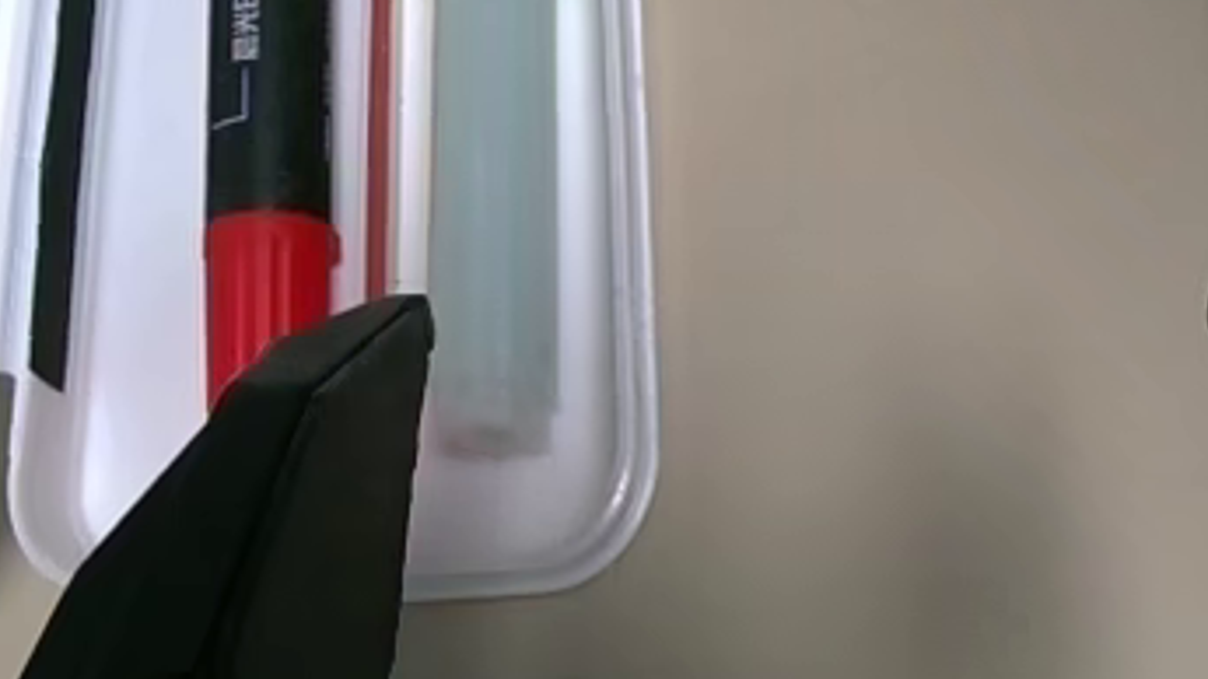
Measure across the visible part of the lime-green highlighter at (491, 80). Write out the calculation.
Physical size ≈ 1.7 cm
Edge pixels: (435, 81), (554, 79)
Size in pixels = √((554 − 435)² + (81 − 79)²) = 119 px
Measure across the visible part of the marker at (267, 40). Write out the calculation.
Physical size ≈ 1.6 cm
Edge pixels: (211, 40), (327, 40)
Size in pixels = 327 − 211 = 116 px
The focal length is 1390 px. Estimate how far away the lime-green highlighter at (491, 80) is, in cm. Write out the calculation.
Distance from the camera = focal length × physical size / size in pixels = 1390 × 1.7 / 119 = 19.9 cm
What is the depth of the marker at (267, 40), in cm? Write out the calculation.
Distance from the camera = focal length × physical size / size in pixels = 1390 × 1.6 / 116 = 19.2 cm
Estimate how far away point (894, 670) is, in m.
0.184
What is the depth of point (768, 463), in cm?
19.4
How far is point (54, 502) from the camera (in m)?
0.190
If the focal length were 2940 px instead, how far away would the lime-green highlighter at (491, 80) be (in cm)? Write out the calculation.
Distance from the camera = focal length × physical size / size in pixels = 2940 × 1.7 / 119 = 42.0 cm
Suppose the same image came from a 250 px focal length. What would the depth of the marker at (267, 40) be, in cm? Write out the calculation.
Distance from the camera = focal length × physical size / size in pixels = 250 × 1.6 / 116 = 3.4 cm
